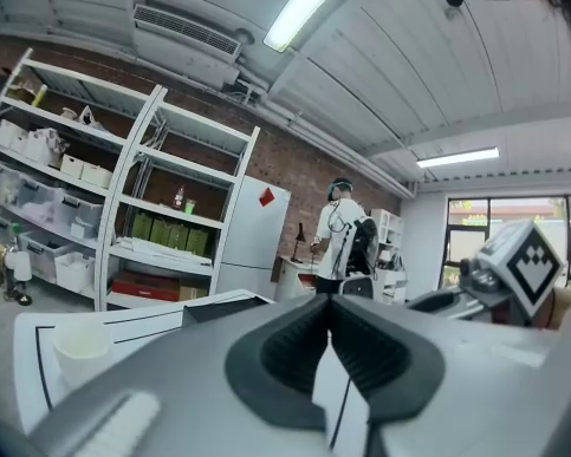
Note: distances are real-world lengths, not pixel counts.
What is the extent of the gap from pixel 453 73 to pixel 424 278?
4.093 meters

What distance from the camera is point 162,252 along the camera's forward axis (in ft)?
5.087

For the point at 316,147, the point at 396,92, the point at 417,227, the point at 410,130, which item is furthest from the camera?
the point at 417,227

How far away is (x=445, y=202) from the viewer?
3.082 metres

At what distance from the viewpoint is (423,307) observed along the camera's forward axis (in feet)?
0.538

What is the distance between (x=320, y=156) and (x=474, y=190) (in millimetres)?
3607

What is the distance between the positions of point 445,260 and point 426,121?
10.684ft

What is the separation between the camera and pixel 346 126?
8.069 feet

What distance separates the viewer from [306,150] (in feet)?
8.777

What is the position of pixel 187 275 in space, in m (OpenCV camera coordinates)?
(-1.145, 0.555, 2.023)

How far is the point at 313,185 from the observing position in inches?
109.64

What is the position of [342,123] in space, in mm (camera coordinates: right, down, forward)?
(847, -1669, 2415)

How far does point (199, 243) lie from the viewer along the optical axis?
5.839 ft

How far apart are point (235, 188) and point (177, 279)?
4.094 feet

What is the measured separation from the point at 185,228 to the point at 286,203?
3.491ft

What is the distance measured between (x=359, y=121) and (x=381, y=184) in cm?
173.7

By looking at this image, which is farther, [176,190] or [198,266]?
[176,190]

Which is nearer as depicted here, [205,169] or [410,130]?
[205,169]

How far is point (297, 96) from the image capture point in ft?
6.894

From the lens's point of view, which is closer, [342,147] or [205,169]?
[205,169]

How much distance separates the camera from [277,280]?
8.480 feet

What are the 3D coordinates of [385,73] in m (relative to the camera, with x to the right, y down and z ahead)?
(1.001, -1.666, 1.282)

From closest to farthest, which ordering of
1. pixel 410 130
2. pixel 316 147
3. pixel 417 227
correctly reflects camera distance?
1. pixel 410 130
2. pixel 316 147
3. pixel 417 227
